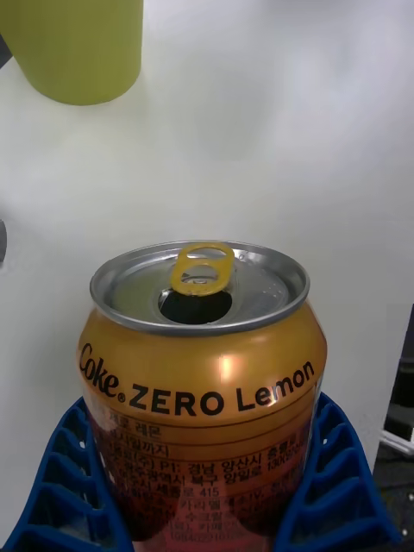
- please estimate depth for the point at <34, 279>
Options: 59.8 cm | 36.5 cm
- 36.5 cm
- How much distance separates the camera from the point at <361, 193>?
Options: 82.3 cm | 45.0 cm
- 45.0 cm
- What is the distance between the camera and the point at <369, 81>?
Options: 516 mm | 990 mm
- 516 mm
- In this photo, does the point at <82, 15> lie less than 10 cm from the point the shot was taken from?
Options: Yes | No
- No
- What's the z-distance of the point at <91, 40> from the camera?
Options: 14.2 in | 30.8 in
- 14.2 in
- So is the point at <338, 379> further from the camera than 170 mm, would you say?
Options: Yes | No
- Yes
